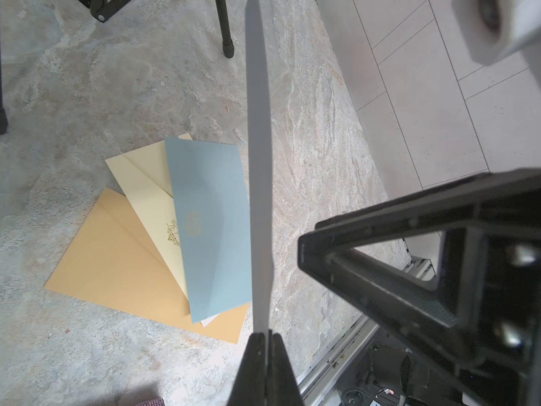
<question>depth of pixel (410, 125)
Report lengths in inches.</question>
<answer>Around 21in</answer>
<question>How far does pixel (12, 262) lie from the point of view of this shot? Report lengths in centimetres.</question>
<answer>Around 20cm</answer>
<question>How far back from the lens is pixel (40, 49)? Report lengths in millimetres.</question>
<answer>Around 246mm</answer>
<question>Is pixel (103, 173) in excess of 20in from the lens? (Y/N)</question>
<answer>N</answer>
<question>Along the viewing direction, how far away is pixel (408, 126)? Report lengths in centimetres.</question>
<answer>Around 55cm</answer>
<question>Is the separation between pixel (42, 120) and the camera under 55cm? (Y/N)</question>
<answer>Y</answer>
